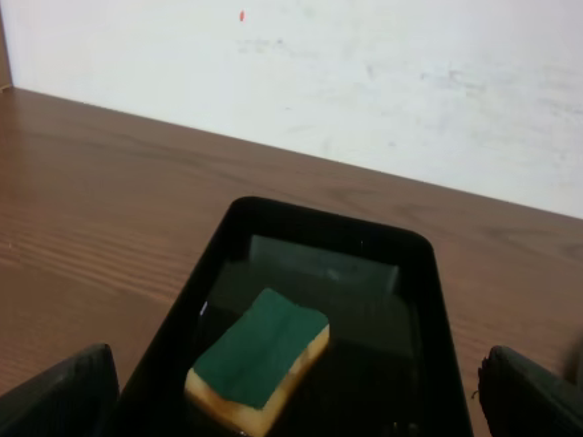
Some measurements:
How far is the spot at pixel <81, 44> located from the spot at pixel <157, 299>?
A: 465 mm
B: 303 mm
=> A
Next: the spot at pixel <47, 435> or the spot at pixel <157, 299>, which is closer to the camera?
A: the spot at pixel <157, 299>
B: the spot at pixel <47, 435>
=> B
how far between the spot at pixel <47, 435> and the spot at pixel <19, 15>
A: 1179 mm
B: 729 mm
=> B
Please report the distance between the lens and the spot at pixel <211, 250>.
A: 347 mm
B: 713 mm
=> A
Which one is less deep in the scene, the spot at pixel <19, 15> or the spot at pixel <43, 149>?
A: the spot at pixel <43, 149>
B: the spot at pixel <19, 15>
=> A
